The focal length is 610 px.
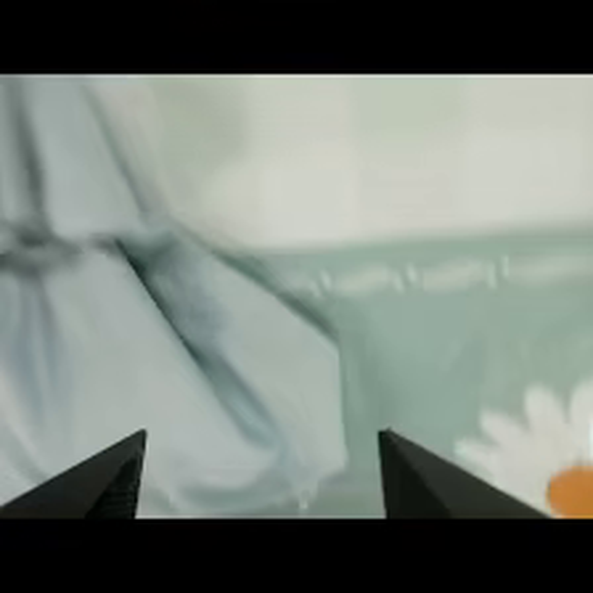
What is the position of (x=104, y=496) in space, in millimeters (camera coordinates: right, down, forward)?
(-39, 42, 154)

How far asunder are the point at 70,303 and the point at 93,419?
71 mm

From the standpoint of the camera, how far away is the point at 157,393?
31.6 cm

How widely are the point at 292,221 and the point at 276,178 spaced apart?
0.062 ft

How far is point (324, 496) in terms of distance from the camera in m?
0.317

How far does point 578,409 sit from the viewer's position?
247mm

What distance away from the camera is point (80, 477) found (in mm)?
153

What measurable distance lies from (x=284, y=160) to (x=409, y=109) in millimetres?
53

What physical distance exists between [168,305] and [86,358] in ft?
0.205

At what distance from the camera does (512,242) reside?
0.756 feet

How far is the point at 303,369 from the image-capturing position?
0.286m

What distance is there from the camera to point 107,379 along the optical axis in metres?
0.324

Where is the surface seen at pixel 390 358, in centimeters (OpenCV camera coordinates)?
(5.9, 1.3, 26.7)

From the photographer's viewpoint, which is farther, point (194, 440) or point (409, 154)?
point (194, 440)

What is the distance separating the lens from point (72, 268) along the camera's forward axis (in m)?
0.300

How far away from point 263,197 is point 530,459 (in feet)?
0.532

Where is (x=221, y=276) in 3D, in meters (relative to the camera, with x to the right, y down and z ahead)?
(-0.017, -0.024, 0.278)

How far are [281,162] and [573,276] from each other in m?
0.121

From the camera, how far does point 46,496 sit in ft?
0.462
